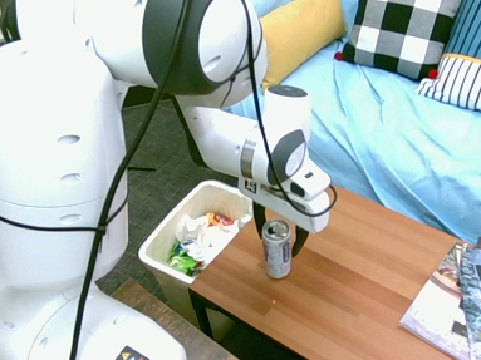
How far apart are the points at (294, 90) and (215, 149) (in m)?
0.161
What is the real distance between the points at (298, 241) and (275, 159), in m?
0.261
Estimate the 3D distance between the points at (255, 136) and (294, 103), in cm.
8.8
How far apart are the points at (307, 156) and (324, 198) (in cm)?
8.2
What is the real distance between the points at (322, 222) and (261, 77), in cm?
38.3
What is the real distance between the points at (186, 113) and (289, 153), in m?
0.165
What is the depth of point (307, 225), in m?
0.919
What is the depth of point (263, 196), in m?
0.966
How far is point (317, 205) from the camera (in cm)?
87.9
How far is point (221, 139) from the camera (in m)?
0.776
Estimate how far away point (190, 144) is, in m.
0.789
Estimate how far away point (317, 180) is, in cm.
88.0
